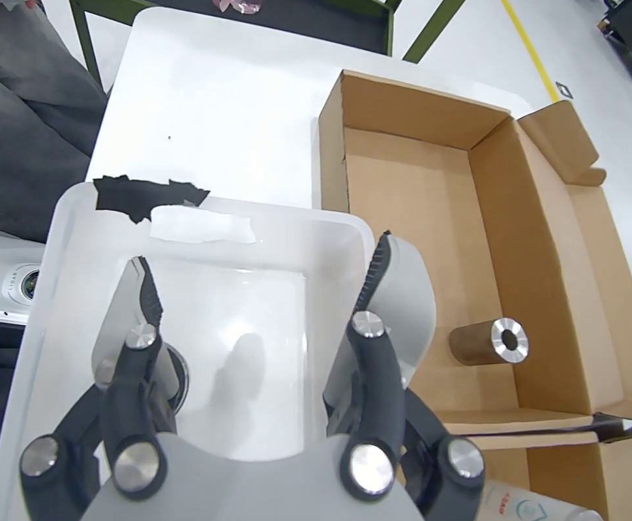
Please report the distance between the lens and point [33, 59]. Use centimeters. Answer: 36.8
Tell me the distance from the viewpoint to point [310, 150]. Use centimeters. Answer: 35.1
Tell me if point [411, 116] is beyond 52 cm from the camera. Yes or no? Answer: No.
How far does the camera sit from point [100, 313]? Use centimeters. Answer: 22.8
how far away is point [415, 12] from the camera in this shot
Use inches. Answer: 66.9
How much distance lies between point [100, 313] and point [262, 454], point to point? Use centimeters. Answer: 17.1
